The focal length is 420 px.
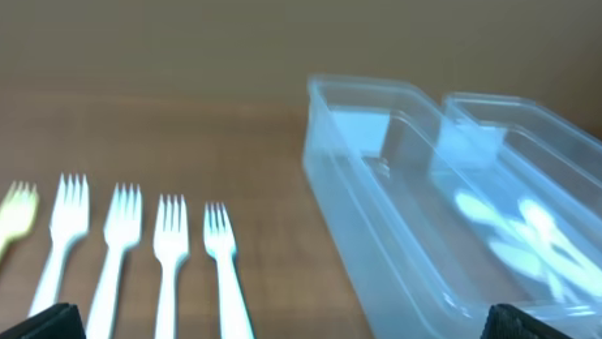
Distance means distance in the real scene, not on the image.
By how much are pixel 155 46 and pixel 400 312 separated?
466mm

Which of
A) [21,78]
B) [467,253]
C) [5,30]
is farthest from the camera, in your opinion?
[21,78]

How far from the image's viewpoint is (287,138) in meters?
0.549

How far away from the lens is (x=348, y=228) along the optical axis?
1.159 ft

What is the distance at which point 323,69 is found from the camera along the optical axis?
2.073 ft

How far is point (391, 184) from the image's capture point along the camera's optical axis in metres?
0.496

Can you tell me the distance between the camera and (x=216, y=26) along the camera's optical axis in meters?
0.563

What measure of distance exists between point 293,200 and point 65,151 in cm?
24.7

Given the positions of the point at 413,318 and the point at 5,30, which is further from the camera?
the point at 5,30

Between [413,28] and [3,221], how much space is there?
1.831ft

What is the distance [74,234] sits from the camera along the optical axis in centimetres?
33.5

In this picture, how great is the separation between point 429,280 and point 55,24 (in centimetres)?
53.4

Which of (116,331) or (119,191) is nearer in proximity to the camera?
(116,331)

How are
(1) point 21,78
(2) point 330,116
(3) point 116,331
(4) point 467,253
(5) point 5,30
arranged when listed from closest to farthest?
(3) point 116,331, (2) point 330,116, (4) point 467,253, (5) point 5,30, (1) point 21,78

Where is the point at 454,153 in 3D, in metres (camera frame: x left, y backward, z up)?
(-0.162, -0.454, 0.017)

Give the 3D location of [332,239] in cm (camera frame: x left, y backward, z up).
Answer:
(-2.9, -39.3, -6.5)

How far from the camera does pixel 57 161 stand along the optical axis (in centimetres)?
42.3

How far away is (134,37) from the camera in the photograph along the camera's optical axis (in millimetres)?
548

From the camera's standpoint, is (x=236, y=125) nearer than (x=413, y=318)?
No

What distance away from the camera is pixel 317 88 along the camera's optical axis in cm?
45.4

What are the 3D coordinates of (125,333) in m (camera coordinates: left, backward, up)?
(0.116, -0.273, -0.108)

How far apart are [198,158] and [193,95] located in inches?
6.76

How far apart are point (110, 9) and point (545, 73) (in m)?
0.678
